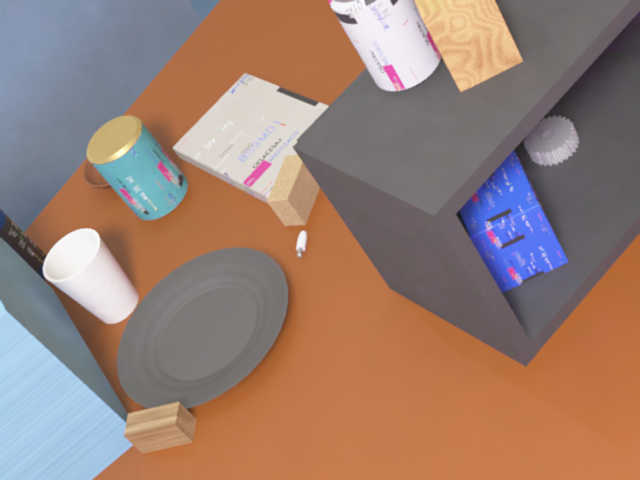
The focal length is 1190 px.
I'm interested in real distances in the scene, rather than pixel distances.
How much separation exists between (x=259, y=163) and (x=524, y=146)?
0.323 metres

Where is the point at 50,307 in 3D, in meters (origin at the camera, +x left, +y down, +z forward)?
(0.292, 0.073, 1.286)

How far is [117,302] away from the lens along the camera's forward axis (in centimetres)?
129.5

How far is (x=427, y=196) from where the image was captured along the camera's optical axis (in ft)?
2.970

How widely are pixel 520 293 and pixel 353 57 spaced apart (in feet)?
1.566

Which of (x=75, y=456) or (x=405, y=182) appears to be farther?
(x=75, y=456)

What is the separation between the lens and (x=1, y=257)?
124.1 centimetres

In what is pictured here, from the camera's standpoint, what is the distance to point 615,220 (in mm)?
1061

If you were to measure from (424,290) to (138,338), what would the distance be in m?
0.351

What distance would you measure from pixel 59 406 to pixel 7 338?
0.099 m

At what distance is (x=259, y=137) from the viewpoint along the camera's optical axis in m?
1.382

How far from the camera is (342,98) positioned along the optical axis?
40.68 inches

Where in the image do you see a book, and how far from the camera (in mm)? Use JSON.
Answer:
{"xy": [249, 134], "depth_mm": 1394}

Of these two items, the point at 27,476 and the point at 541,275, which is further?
the point at 27,476

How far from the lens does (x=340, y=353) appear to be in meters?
1.133

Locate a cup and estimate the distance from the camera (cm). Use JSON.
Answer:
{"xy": [95, 279], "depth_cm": 126.1}

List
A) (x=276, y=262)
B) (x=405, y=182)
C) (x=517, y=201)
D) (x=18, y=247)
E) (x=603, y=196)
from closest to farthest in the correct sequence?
1. (x=405, y=182)
2. (x=517, y=201)
3. (x=603, y=196)
4. (x=276, y=262)
5. (x=18, y=247)

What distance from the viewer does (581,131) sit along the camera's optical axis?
1151mm

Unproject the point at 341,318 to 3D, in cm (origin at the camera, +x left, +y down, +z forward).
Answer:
(-2.1, 7.7, 116.2)
